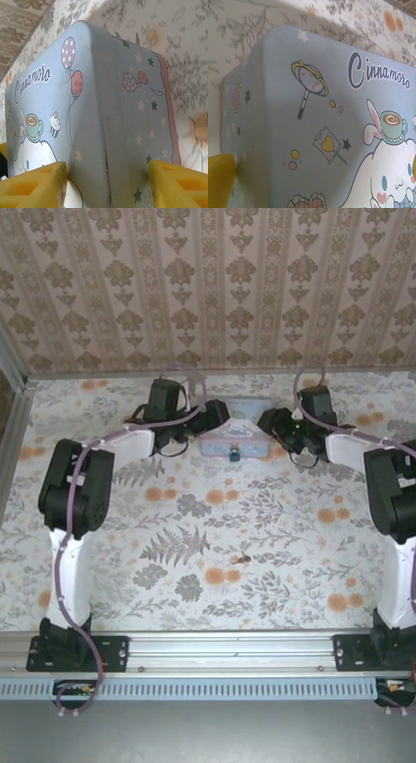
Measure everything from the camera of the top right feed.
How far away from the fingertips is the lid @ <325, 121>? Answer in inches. 0.9 inches
